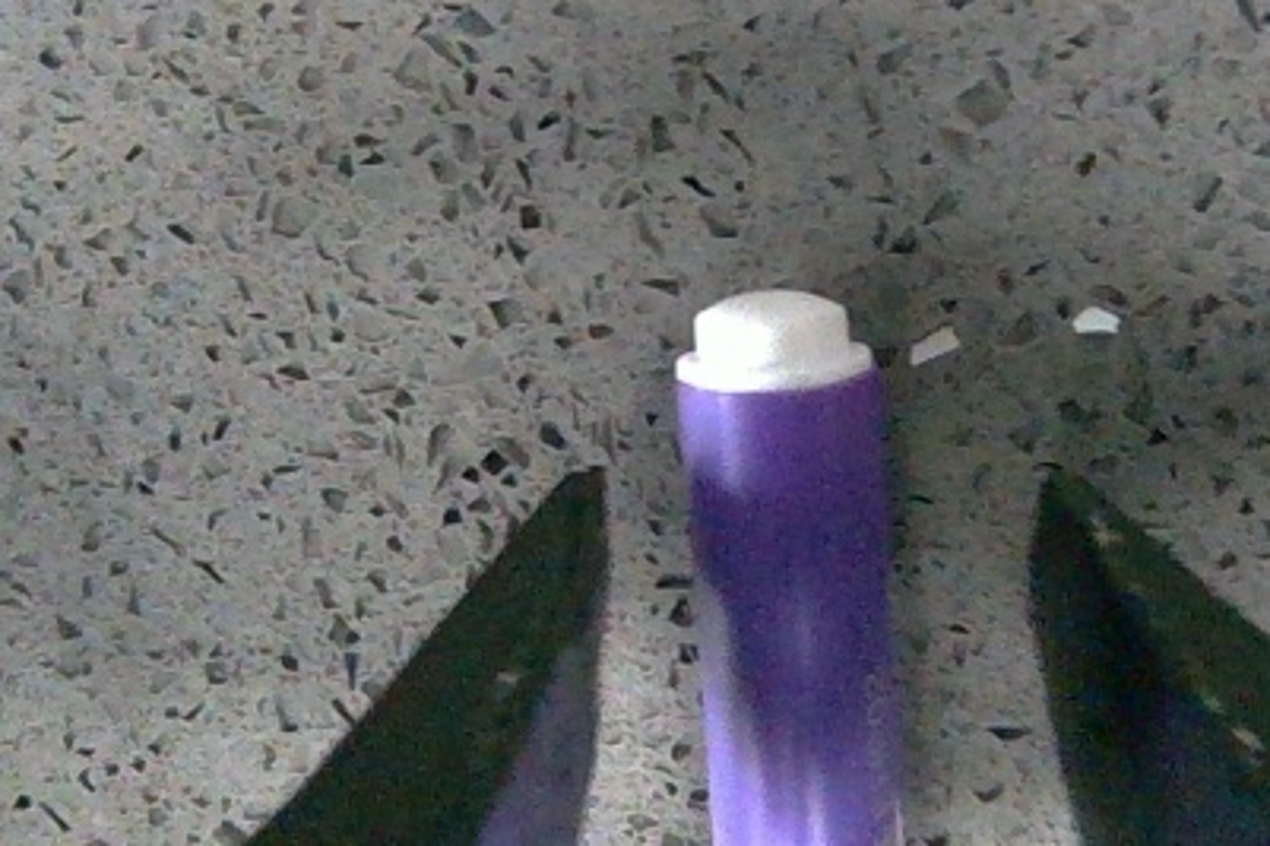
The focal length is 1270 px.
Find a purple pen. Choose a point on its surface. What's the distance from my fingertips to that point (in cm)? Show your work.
Where the fingertips would meet: at (800, 522), depth ~ 10.2 cm
Purple pen: at (793, 654), depth ~ 9.4 cm
Ahead = object depth - fingertip depth = 9.4 - 10.2 = -0.8 cm
Right of the fingertips ~ -0.1 cm
Down from the fingertips ~ 0.8 cm
Distance = sqrt(ahead**2 + right**2 + down**2) = sqrt((-0.8)**2 + (-0.1)**2 + 0.8**2) = 1.1 cm
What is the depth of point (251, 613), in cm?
11.1
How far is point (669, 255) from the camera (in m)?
0.102
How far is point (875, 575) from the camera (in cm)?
9.7
